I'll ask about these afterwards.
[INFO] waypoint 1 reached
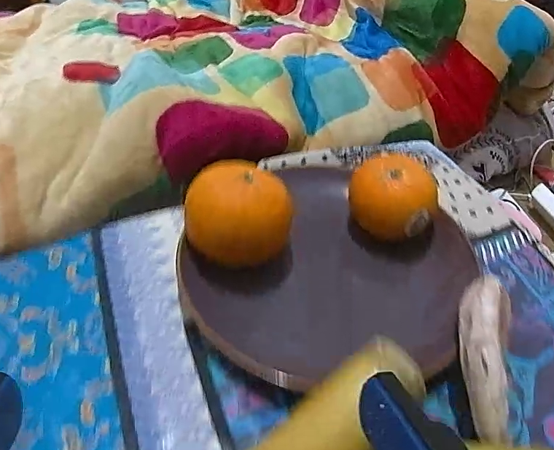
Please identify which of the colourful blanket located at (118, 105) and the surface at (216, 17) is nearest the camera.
the colourful blanket located at (118, 105)
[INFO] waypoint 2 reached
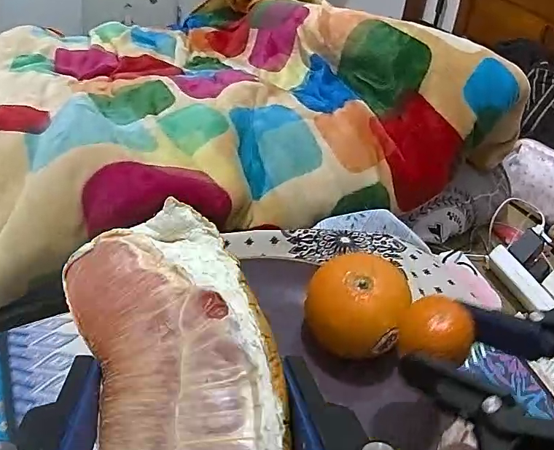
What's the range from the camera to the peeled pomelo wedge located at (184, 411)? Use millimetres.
92 millimetres
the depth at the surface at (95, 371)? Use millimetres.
102 millimetres
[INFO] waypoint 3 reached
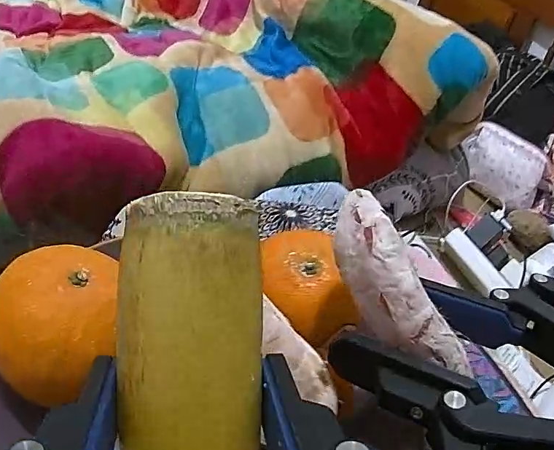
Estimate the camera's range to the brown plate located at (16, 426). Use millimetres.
139 millimetres
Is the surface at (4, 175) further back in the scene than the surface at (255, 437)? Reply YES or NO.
YES
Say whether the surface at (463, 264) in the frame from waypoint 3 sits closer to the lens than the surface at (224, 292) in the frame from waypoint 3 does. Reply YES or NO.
NO
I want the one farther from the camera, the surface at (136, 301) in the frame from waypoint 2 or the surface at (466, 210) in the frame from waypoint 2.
the surface at (466, 210) in the frame from waypoint 2
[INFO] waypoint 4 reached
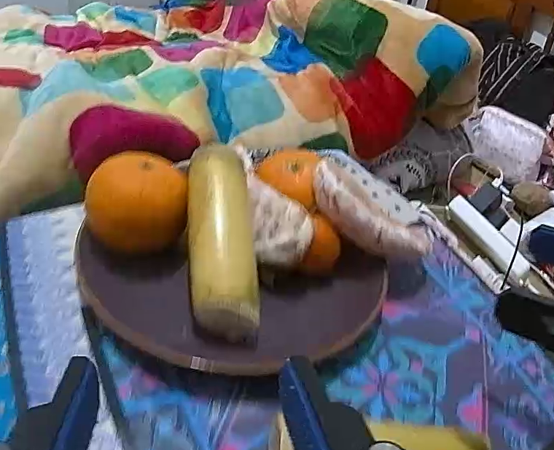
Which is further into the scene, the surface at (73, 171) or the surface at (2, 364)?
the surface at (73, 171)
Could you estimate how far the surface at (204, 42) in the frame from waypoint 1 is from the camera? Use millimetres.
679 millimetres
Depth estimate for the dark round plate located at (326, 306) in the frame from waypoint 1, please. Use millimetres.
267 millimetres
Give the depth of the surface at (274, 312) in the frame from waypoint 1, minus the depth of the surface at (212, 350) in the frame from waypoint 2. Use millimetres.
162 millimetres
